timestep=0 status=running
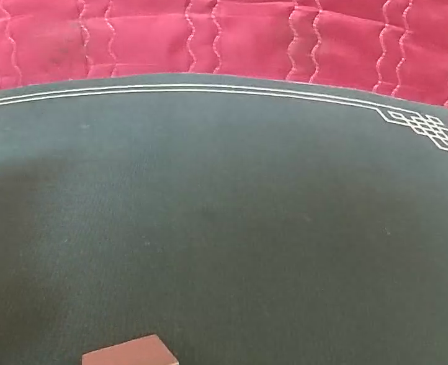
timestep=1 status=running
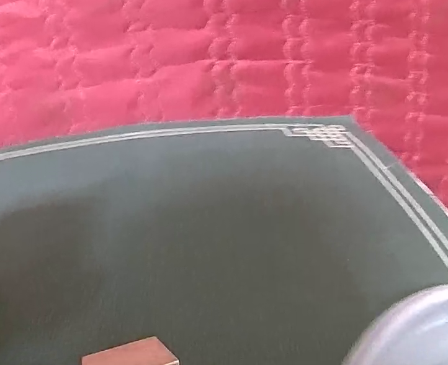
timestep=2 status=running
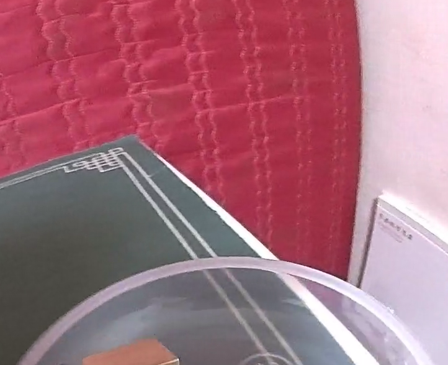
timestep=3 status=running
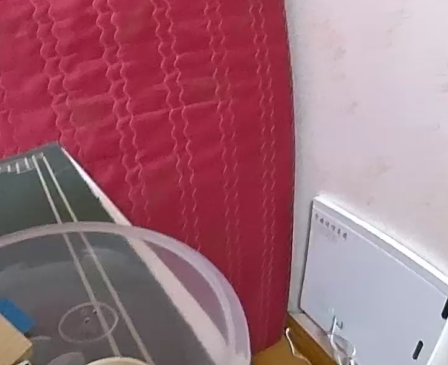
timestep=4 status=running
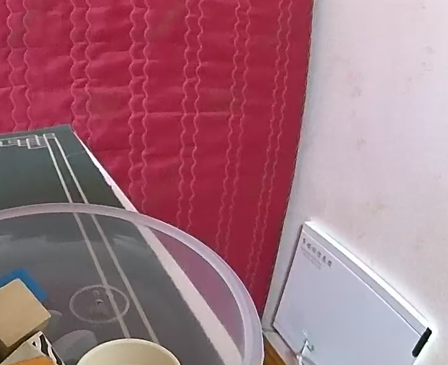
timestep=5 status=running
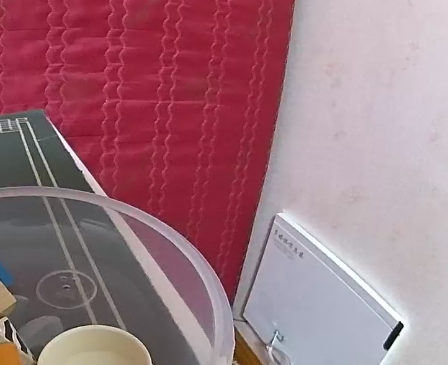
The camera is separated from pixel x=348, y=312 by 0.71 meters.
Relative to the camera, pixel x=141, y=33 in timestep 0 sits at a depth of 0.35 meters.
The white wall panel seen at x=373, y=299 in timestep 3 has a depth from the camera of 0.74 meters.
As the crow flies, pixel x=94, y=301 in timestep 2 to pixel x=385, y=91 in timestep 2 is 0.74 meters.
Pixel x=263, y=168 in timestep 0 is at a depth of 0.24 meters.
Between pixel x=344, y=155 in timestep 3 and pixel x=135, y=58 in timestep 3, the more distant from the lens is pixel x=344, y=155 in timestep 3.
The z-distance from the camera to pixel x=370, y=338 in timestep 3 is 0.76 meters.
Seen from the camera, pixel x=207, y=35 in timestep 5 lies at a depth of 0.69 meters.
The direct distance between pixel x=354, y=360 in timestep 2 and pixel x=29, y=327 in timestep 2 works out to 0.22 meters.
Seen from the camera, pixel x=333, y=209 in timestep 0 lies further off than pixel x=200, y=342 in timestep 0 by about 0.08 meters.
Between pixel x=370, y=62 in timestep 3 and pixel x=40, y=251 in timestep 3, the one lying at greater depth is pixel x=370, y=62 in timestep 3.
